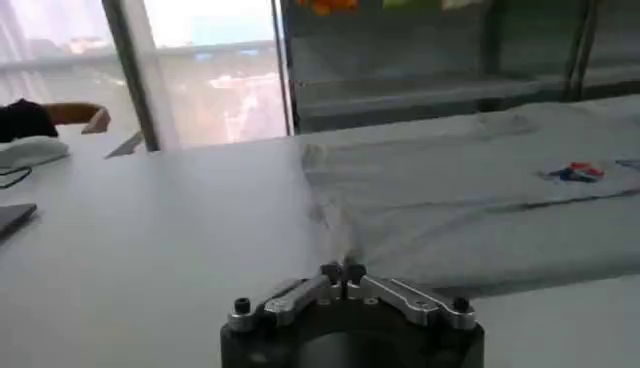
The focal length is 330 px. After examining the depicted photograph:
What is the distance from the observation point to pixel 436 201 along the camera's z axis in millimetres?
335

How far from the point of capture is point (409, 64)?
1463 millimetres

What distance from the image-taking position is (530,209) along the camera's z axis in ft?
1.007

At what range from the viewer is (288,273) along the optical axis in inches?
9.90

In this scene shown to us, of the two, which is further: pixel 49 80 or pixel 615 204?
pixel 49 80

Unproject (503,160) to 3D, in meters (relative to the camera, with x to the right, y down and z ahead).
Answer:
(0.229, -0.035, 0.411)

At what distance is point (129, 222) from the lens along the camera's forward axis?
1.119ft

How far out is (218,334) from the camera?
0.671 feet

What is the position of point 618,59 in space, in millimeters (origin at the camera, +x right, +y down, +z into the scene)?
(1385, -599, 1530)

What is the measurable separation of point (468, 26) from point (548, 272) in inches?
59.15

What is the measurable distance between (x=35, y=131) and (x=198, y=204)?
1.437 m

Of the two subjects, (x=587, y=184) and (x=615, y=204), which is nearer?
(x=615, y=204)

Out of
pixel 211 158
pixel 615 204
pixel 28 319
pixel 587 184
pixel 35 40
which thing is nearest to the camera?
pixel 28 319

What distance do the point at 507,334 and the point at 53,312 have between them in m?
0.299

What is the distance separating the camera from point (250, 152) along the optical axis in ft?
1.693

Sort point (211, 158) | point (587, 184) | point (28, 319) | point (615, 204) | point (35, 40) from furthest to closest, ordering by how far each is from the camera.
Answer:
1. point (35, 40)
2. point (211, 158)
3. point (587, 184)
4. point (615, 204)
5. point (28, 319)

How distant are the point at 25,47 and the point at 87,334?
72.92 inches

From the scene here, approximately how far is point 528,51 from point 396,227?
4.364 ft

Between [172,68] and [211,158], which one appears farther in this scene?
[172,68]

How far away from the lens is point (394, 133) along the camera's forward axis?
0.550 metres

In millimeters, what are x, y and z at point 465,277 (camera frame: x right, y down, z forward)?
(100, 62, 227)

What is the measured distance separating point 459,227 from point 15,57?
1.999 meters

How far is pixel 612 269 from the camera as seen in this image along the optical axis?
231 millimetres
